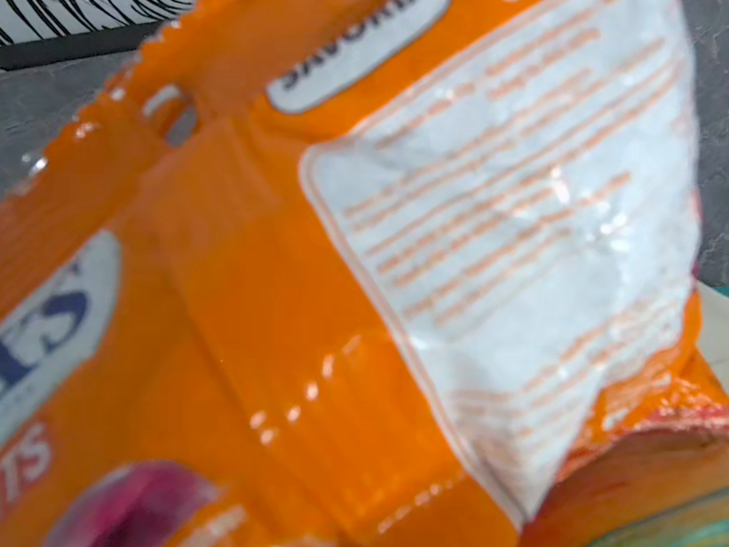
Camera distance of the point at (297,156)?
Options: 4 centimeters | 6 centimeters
6 centimeters
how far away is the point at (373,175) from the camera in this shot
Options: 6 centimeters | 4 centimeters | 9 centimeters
6 centimeters
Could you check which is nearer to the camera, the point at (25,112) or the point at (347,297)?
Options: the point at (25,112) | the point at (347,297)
the point at (347,297)
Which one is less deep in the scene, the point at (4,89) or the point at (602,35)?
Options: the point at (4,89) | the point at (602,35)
the point at (602,35)
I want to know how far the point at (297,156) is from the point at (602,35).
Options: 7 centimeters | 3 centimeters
3 centimeters
